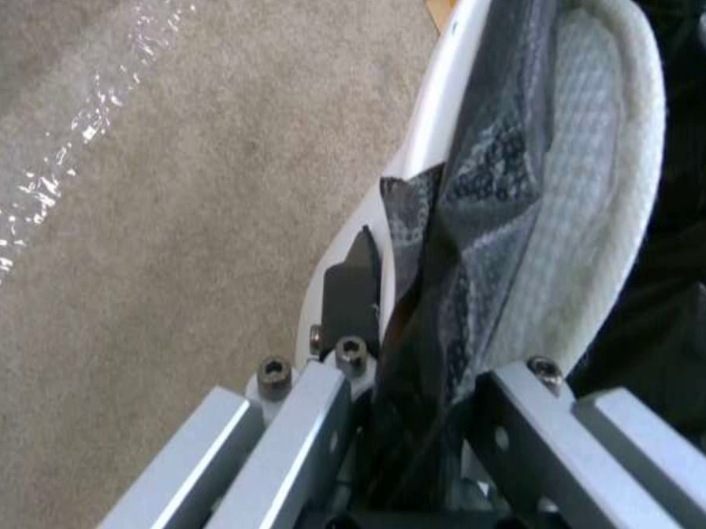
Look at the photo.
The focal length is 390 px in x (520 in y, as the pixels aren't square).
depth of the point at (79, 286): 310 millimeters
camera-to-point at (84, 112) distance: 346 millimeters
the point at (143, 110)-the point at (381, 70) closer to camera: The point at (143, 110)
